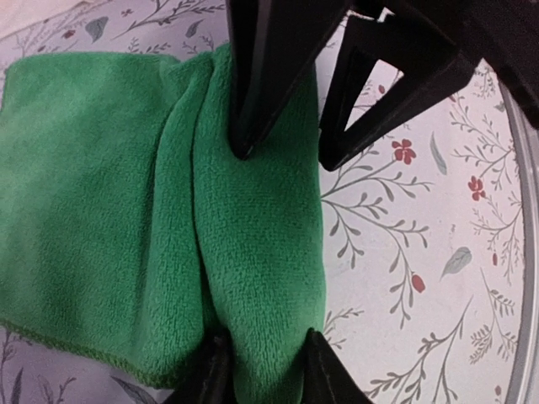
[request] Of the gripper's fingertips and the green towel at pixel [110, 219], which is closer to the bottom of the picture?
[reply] the gripper's fingertips
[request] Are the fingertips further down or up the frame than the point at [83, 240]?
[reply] down
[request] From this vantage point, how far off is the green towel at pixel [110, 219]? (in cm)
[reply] 10.6
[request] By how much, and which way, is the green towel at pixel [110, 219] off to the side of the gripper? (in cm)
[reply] left: 6.5
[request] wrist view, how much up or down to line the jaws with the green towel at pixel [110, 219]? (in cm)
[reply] up: 3.3
